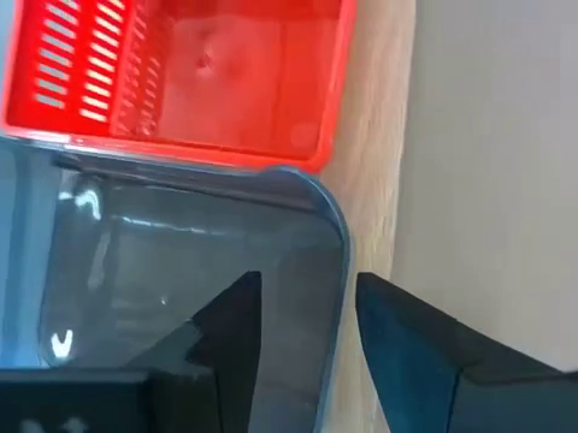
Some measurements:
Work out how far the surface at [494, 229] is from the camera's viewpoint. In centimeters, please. 22.3
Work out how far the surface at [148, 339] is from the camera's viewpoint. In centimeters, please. 24.7
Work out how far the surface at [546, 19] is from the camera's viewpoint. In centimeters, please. 22.4
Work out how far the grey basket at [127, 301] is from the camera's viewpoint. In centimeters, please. 25.3
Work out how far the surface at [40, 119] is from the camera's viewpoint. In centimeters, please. 19.8
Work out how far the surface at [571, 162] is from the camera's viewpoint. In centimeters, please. 21.4
